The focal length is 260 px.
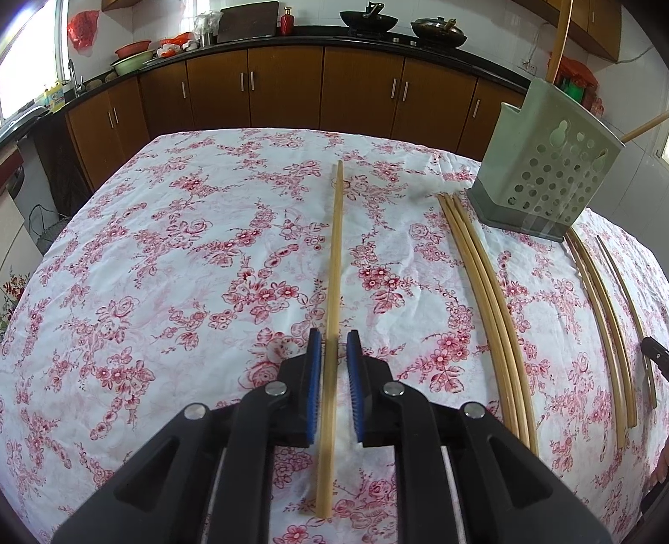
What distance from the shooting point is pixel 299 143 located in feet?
0.893

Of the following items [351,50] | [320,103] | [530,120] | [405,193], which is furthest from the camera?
[320,103]

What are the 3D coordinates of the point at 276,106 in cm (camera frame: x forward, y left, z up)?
(113.9, 29.5, 85.3)

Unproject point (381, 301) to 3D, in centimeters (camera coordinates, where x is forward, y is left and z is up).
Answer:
(14.8, -2.7, -1.7)

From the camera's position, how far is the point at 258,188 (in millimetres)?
210

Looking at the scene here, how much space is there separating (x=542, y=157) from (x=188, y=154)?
356 mm

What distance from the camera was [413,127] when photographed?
1.163 m

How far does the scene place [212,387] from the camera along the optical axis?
0.107 m

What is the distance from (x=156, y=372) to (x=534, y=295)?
0.256 meters

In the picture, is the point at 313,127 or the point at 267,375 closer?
the point at 267,375

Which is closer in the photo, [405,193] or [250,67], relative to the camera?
[405,193]

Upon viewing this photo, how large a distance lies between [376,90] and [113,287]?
1314mm

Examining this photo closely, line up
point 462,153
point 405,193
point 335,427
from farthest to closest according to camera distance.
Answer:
point 462,153 > point 405,193 > point 335,427

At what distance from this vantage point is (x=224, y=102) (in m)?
1.109

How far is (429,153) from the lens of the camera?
28.8 centimetres

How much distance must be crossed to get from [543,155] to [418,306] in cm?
16.3

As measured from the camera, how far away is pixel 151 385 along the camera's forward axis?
0.101m

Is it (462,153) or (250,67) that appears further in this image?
(462,153)

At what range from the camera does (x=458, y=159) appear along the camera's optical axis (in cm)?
29.3

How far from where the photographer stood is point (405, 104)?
42.21 inches

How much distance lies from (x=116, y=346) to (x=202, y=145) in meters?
0.256

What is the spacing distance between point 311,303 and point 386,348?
0.154 ft

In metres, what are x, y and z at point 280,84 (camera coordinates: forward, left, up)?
(1.044, 0.267, 0.930)
